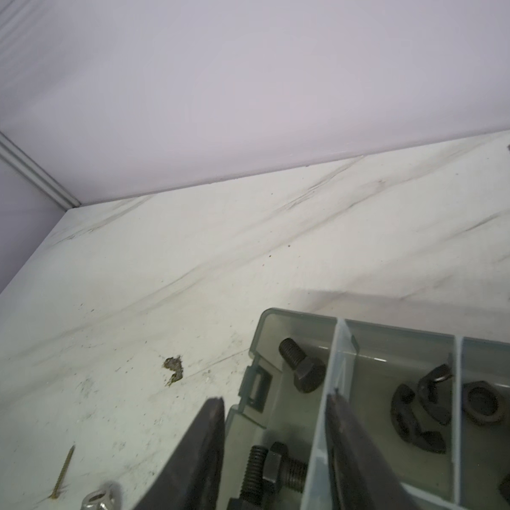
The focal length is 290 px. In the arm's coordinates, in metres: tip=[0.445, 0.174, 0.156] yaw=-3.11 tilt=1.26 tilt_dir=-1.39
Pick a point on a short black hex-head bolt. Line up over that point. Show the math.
Short black hex-head bolt: at (308, 367)
Going straight down, the gripper lands at: (355, 472)
Error right in the image ≈ -0.015 m
Error up in the image ≈ 0.055 m
Image right, in the arm's axes = (cos(yaw), sin(yaw)) = (cos(-3.11), sin(-3.11)) = (-1.000, -0.032)
Image up, in the arm's axes = (-sin(yaw), cos(yaw)) = (0.032, -1.000)
Move = error right × image right + error up × image up = -0.015 × (-1.000, -0.032) + 0.055 × (0.032, -1.000) = (0.017, -0.055) m
Goal = tip + move = (0.445, 0.174) + (0.017, -0.055) = (0.462, 0.119) m
Distance to move = √(0.017² + (-0.055)²) = 0.058 m
Lined up before moving (within 0.02 m)? 0.058 ≥ 0.02, so no
